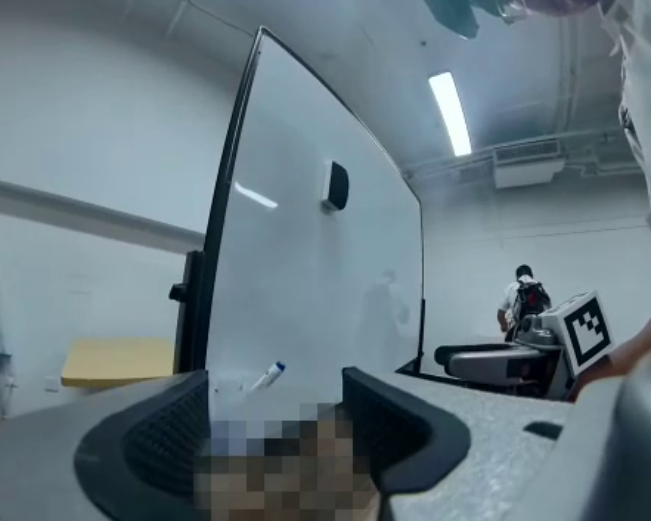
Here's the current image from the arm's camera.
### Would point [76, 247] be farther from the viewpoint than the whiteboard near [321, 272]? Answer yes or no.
Yes

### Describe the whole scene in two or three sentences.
Two black gripper fingers reach into a room with pale walls, where a large black-framed whiteboard stands with a black and white eraser on its surface and a white marker with a blue end near its bottom. To the right, a person wearing a dark backpack is in the background, near a device with a black and white square-patterned marker on a white box. A bright rectangular light and an air vent or conditioning unit are overhead, and a yellowish flat surface is at the left.

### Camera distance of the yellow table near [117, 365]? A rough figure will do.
64 cm

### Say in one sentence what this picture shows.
A low wrist or gripper camera view shows a large whiteboard with an eraser stuck to it and a marker near its lower part, in a white-walled room where someone with a backpack is in the background.

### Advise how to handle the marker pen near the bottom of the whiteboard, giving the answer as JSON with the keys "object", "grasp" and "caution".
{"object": "white marker pen with a blue end", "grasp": "close the two fingers gently across the middle of the barrel", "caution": "avoid pressing hard against the whiteboard and keep clear of any hand nearby"}

